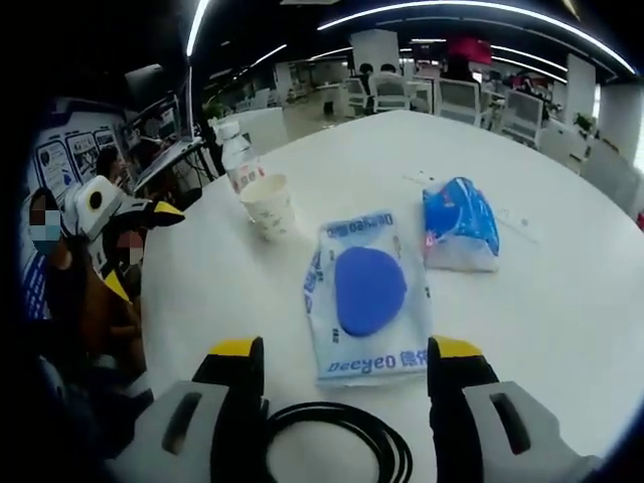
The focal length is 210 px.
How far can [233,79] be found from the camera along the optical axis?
333.9 cm

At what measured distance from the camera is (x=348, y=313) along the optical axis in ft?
0.665

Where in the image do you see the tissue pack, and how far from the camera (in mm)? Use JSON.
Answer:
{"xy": [460, 223], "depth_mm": 211}

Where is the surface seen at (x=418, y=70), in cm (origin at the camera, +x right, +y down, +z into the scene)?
(132.1, -314.0, 270.8)

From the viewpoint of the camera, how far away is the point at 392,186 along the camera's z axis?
0.376 m

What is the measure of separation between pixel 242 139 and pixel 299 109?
5.077 metres

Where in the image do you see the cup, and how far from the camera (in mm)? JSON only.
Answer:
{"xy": [267, 206], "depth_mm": 256}

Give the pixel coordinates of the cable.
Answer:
(332, 443)

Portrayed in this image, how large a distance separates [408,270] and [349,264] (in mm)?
67

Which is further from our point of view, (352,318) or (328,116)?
(328,116)

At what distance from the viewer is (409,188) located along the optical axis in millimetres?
365

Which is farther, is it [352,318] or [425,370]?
[352,318]

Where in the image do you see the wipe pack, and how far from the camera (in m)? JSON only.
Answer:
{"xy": [367, 292], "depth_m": 0.215}

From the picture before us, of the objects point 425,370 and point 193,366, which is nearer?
point 425,370

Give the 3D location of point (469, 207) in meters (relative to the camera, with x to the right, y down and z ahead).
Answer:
(0.150, -0.045, 0.223)

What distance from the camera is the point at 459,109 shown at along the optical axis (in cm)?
171.5

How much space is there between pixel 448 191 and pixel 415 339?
0.214 m

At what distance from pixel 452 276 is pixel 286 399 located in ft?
0.743

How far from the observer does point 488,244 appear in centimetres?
20.6

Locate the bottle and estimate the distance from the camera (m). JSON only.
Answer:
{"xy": [238, 161], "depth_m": 0.269}

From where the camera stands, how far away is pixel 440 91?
173.6 cm

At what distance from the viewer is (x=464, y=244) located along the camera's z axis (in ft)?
0.690
